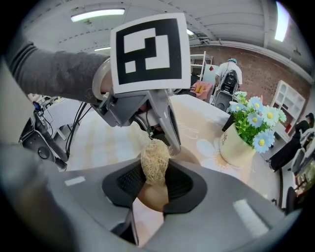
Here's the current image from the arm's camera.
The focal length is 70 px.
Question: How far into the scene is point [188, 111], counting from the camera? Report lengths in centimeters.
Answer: Somewhere near 37.3 cm.

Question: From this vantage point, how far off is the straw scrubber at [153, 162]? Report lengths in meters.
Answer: Roughly 0.066 m from the viewpoint.

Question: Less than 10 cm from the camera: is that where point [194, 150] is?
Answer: no

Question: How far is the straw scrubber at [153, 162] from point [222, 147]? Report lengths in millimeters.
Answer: About 221 mm.

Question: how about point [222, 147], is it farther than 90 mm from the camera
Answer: yes

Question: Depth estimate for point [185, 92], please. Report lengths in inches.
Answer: I'd estimate 80.4 in.

